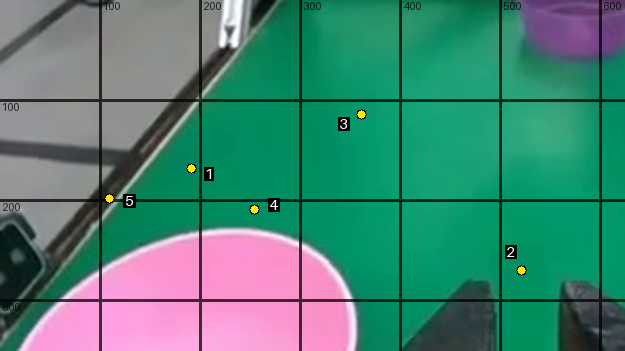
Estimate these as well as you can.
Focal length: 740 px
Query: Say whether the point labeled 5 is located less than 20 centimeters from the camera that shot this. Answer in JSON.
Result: {"estimate": false}
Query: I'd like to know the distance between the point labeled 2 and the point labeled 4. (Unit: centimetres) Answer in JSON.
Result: {"estimate_cm": 19}
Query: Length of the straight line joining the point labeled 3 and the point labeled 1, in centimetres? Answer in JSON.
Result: {"estimate_cm": 13}
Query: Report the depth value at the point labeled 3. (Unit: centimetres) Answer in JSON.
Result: {"estimate_cm": 60}
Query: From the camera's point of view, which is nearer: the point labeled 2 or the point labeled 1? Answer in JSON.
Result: {"estimate": "point labeled 2"}
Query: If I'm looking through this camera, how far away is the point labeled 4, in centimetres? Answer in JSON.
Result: {"estimate_cm": 52}
